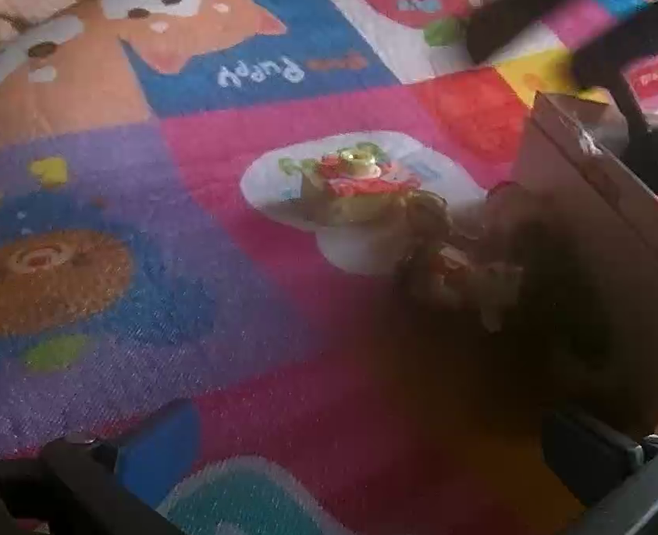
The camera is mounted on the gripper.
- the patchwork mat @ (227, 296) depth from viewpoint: 0.23 m.
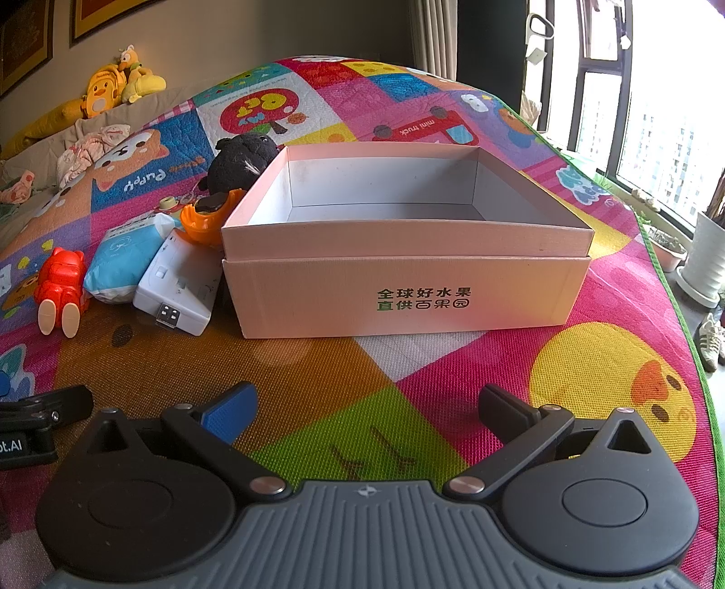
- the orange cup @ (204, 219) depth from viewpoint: 0.21 m.
